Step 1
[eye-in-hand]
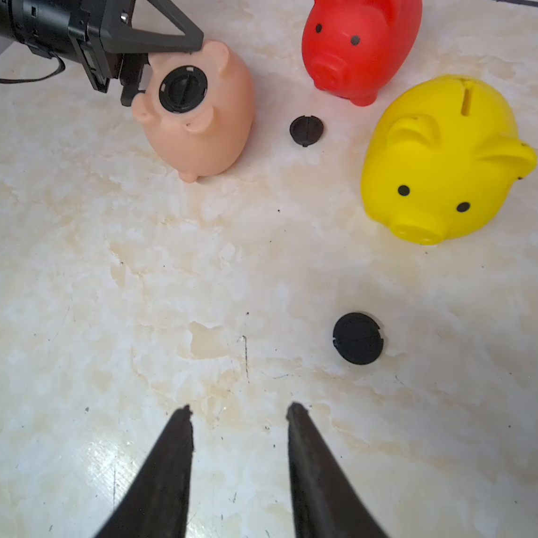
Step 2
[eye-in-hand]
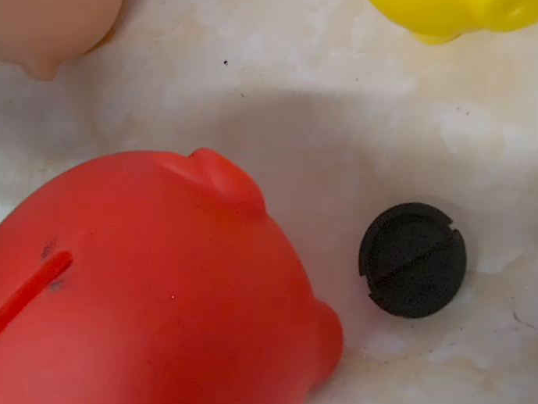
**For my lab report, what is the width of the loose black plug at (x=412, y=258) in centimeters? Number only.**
3.7

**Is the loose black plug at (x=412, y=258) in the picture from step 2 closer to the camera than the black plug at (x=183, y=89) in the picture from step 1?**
yes

